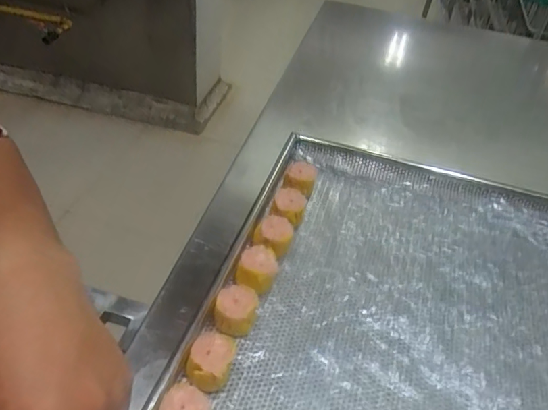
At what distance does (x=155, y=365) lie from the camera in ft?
1.28

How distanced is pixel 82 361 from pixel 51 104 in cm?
211.7

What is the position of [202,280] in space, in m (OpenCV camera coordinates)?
(-0.070, 0.074, 0.457)

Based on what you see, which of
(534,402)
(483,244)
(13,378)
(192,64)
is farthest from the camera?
(192,64)

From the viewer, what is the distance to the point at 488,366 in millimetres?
403

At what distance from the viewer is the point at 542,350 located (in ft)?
1.38

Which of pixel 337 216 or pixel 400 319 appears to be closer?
pixel 400 319

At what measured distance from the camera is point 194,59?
1838mm

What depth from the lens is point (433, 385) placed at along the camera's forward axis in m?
0.39

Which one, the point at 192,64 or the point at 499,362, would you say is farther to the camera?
the point at 192,64

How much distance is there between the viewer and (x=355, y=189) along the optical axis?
56.8 cm

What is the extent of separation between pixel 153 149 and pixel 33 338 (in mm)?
1855

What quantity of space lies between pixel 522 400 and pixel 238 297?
255mm

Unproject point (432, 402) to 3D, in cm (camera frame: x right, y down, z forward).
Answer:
(13.0, 16.3, 37.6)

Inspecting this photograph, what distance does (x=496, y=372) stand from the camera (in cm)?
39.9

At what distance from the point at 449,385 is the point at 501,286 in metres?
0.13

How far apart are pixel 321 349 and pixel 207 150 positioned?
1657 mm

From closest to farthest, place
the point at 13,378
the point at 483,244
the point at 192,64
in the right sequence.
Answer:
the point at 13,378 < the point at 483,244 < the point at 192,64

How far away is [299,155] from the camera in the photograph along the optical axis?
596mm

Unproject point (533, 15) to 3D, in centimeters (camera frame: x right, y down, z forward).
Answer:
(116.5, -85.1, 204.0)

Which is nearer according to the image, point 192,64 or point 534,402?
point 534,402

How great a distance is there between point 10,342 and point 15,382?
0.073ft

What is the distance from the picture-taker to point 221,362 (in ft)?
1.17
